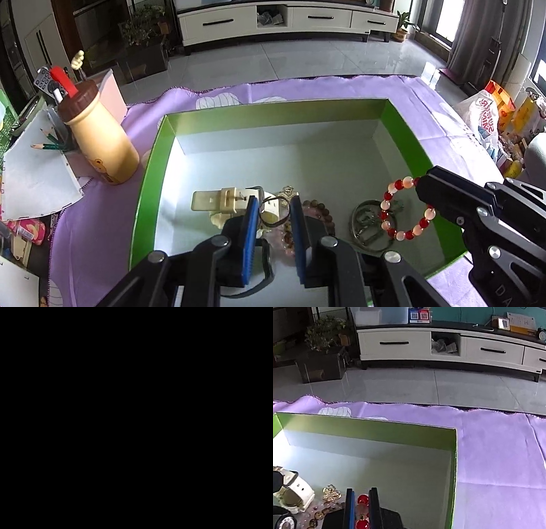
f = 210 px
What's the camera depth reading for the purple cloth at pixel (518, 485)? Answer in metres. 0.27 m
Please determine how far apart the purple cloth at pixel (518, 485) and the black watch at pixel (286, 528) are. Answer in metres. 0.32 m
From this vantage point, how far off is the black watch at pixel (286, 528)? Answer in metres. 0.18 m
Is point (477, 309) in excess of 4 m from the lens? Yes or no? no
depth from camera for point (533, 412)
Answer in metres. 1.32 m
